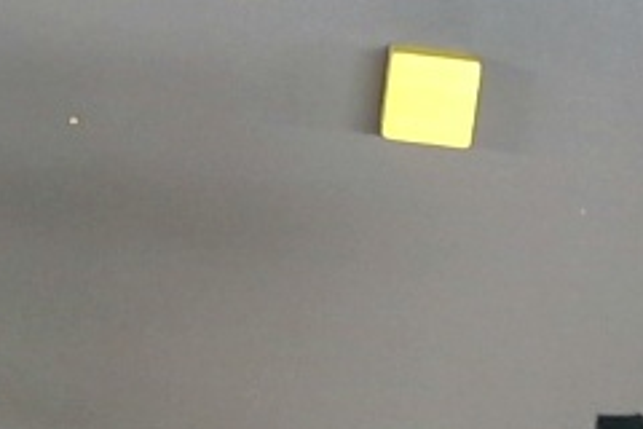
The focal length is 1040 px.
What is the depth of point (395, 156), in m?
0.627
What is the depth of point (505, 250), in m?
0.633
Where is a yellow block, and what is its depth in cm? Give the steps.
Position in the image: (427, 84)
Edges: (425, 144), (436, 51)
Size in the image = sqrt((436 - 425)^2 + (144 - 51)^2) = 94 px
Real size ≈ 5.2 cm
Depth = focal length * real size / size in the image = 1040 * 5.2 / 94 = 57.5 cm
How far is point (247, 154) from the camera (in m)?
0.627
